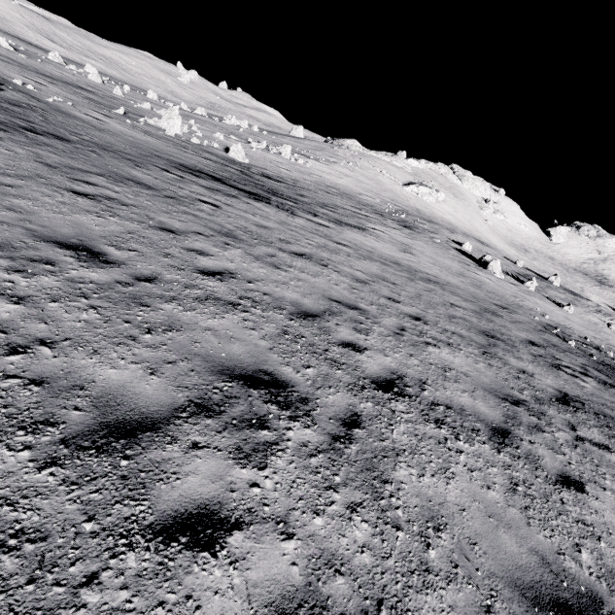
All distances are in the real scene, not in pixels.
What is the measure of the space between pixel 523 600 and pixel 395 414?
227cm

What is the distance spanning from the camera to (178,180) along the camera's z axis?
1244cm

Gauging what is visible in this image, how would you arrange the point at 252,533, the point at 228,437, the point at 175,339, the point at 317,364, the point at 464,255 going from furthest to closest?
1. the point at 464,255
2. the point at 317,364
3. the point at 175,339
4. the point at 228,437
5. the point at 252,533

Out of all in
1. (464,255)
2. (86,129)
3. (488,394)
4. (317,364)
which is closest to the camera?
(317,364)

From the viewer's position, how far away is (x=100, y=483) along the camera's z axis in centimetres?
254

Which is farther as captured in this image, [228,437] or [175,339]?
[175,339]

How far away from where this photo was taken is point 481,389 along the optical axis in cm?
667

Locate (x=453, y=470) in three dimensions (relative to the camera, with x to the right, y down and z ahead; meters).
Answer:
(1.99, 2.22, 4.23)

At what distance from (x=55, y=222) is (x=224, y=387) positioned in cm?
496

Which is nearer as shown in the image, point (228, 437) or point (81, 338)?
point (228, 437)

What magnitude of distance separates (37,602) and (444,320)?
10.1 meters

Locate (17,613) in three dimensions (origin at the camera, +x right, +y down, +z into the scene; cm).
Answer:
(-169, 178, 182)

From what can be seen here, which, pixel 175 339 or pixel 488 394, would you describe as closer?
pixel 175 339

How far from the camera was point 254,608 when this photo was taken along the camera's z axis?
220 centimetres

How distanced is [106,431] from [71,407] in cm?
43

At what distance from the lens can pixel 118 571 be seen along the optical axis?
7.00ft

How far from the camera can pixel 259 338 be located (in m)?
5.14

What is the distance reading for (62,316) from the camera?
12.9ft

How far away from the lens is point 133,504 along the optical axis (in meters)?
2.50

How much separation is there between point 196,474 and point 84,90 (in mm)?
35175

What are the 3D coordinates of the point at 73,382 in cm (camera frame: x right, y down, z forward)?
(-240, 76, 321)

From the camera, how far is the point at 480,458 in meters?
4.68

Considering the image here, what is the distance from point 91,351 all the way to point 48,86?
26.8 m
